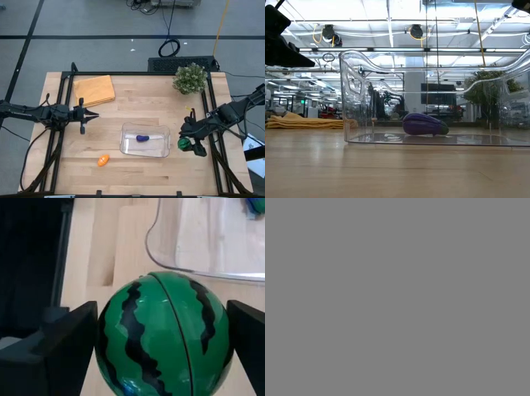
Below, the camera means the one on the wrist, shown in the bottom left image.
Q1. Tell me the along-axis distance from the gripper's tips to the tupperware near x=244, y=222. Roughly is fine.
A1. roughly 18 centimeters

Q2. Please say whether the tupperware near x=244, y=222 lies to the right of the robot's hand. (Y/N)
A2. Y

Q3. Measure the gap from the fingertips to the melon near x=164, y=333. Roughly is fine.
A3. roughly 3 centimeters

